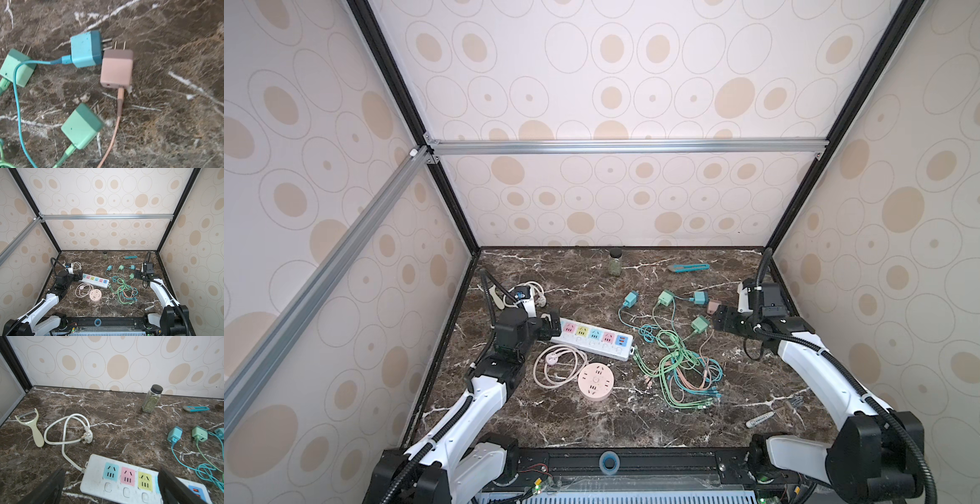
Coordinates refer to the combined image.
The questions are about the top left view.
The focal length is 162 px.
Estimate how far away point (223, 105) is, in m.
0.20
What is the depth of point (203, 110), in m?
0.21
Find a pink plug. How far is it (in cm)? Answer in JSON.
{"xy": [116, 69], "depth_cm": 21.6}
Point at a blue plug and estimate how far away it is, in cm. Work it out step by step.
Position in the image: (85, 48)
Opposite edges: (71, 51), (101, 46)
Apparent span = sqrt((101 - 71)^2 + (51 - 46)^2) = 30 px
Real span: about 4.5 cm
Distance from the camera = focal length * real span / apparent span = 162 * 4.5 / 30 = 24.3 cm
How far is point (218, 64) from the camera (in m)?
0.21
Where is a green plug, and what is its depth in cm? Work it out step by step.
Position in the image: (81, 126)
Opposite edges: (69, 139), (94, 113)
Apparent span = sqrt((94 - 69)^2 + (139 - 113)^2) = 36 px
Real span: about 4.6 cm
Distance from the camera = focal length * real span / apparent span = 162 * 4.6 / 36 = 20.7 cm
